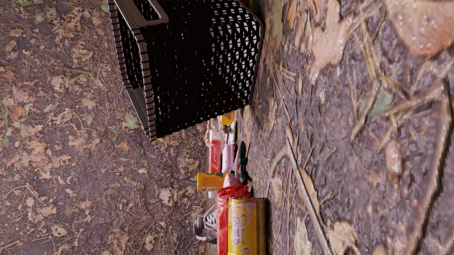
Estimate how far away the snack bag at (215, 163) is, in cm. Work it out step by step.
Edges: (215, 129), (214, 198)
Physical span ~ 22.8 cm
Span in the image = sqrt((215 - 214)**2 + (198 - 129)**2) = 69 px
Focal length ~ 330 px
Depth = focal length * physical span / span in the image = 330 * 22.8 / 69 = 109.0 cm
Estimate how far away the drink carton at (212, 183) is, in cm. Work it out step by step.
Edges: (197, 174), (233, 174)
Physical span ~ 10.2 cm
Span in the image = 233 - 197 = 36 px
Depth = focal length * physical span / span in the image = 330 * 10.2 / 36 = 93.5 cm
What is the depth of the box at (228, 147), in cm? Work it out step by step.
Edges: (232, 122), (229, 172)
Physical span ~ 16.0 cm
Span in the image = sqrt((232 - 229)**2 + (172 - 122)**2) = 50 px
Depth = focal length * physical span / span in the image = 330 * 16.0 / 50 = 105.6 cm
